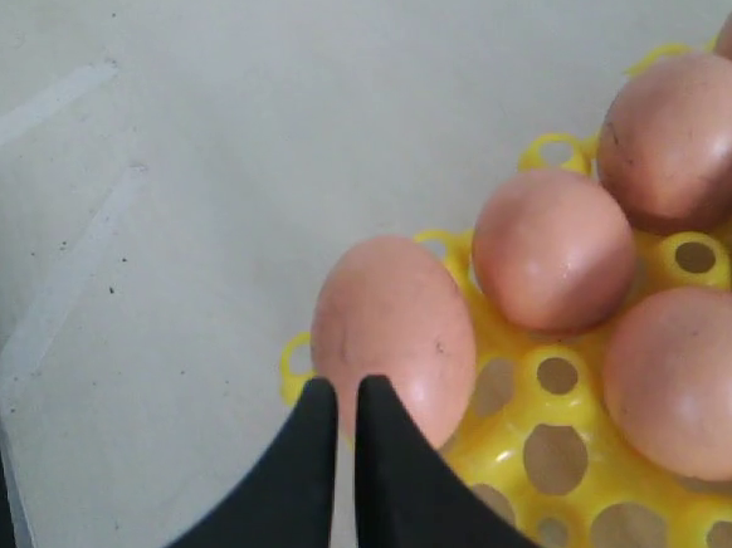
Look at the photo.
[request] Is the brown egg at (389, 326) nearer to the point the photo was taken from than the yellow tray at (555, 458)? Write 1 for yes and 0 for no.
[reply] 1
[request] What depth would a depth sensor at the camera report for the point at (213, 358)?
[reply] 22.8 cm.
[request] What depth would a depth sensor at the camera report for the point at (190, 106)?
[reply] 28.7 cm.
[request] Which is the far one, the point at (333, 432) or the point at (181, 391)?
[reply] The point at (181, 391).
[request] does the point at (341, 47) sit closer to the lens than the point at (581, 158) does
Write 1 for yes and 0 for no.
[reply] 0
